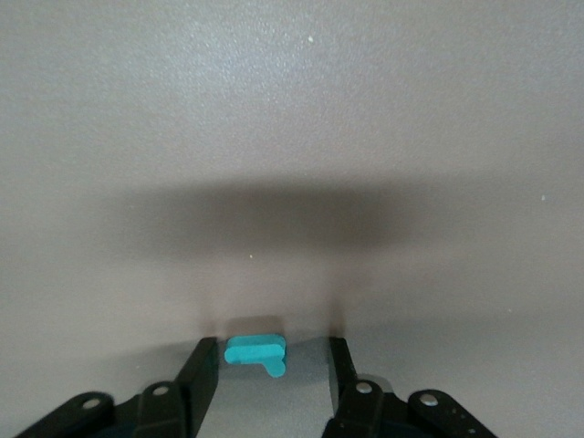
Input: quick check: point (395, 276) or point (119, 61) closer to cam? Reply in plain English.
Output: Point (119, 61).
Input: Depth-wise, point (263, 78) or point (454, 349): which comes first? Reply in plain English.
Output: Closer: point (263, 78)
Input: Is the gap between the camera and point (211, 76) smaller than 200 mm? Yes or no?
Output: Yes.
